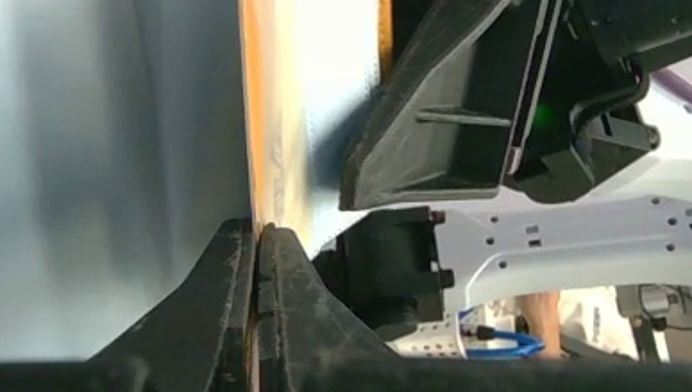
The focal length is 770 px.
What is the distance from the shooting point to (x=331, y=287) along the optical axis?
22.78 inches

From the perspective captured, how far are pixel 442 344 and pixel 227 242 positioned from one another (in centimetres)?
69.9

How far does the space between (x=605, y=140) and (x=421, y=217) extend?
21.7 centimetres

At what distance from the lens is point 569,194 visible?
385 millimetres

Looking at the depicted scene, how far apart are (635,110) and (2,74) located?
341mm

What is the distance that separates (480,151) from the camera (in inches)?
9.43

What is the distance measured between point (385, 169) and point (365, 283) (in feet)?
1.207

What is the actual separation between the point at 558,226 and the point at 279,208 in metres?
0.431

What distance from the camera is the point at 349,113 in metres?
0.193

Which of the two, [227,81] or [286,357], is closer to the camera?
[286,357]

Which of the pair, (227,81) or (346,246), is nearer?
(227,81)

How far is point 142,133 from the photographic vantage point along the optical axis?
142 millimetres

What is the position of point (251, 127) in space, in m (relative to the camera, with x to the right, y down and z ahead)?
(-0.017, -0.012, 0.136)

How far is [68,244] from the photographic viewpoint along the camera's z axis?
0.138 meters

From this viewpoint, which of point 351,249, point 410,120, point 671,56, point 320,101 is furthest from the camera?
point 351,249

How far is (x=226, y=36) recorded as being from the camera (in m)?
0.133

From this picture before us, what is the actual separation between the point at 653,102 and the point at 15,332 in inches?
13.87

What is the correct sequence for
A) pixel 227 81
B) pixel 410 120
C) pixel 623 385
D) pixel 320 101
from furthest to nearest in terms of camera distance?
pixel 410 120
pixel 320 101
pixel 227 81
pixel 623 385

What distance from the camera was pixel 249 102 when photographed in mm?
134

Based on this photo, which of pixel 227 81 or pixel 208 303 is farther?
pixel 227 81

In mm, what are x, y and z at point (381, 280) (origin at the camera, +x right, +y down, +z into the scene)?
(23, 59, 558)

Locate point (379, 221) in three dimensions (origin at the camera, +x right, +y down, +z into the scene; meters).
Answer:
(0.023, 0.018, 0.577)

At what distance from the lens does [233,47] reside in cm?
13.3
